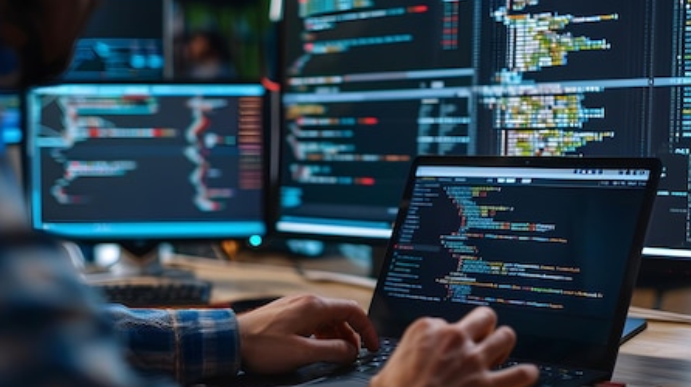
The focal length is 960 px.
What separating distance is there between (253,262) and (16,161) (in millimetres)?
544

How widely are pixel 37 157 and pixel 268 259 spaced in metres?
0.53

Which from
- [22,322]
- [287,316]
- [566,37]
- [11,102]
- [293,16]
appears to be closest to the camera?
[22,322]

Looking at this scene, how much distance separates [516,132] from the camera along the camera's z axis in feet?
4.19

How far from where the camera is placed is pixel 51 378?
433mm

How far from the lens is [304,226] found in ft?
5.14

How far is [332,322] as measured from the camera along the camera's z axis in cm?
106

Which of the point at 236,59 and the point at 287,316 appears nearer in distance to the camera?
the point at 287,316

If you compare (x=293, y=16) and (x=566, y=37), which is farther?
(x=293, y=16)

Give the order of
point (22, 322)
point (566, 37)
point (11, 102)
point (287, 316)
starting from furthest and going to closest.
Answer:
point (11, 102) > point (566, 37) > point (287, 316) > point (22, 322)

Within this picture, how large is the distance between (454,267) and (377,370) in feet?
0.62

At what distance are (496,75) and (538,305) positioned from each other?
39 cm

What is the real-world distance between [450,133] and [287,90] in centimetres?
35

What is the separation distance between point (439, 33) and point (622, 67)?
0.96 feet

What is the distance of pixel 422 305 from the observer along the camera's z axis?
3.68ft

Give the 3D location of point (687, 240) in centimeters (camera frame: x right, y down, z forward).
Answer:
(41, 6, 113)

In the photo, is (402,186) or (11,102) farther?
(11,102)

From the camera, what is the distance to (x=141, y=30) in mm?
2215

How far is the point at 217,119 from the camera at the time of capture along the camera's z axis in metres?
1.75

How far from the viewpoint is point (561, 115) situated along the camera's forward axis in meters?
1.23

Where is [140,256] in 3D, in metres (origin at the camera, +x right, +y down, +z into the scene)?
(-0.39, 0.12, 1.81)

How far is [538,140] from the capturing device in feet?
4.11

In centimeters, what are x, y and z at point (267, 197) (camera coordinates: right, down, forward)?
(-14, 1, 175)
